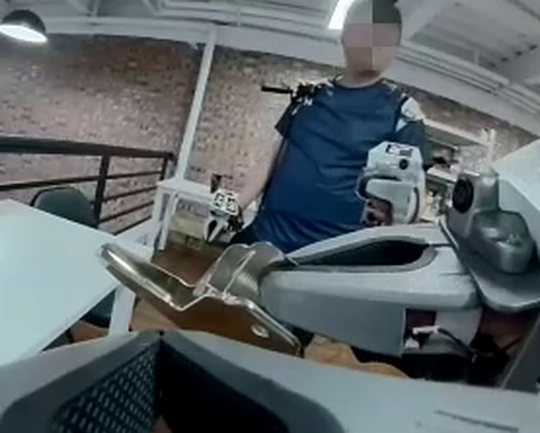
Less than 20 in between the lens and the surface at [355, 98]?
No.
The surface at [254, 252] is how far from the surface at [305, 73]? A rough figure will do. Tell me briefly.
Around 145 in.
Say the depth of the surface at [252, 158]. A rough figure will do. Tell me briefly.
Depth: 139 in.
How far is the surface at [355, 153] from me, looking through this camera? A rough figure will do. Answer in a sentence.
That's 37 in.
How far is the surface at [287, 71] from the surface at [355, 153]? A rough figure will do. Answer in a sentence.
I'd say 113 in.
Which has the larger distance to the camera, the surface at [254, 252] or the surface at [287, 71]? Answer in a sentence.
The surface at [287, 71] is more distant.
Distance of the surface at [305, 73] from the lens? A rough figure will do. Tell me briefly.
Approximately 134 in.
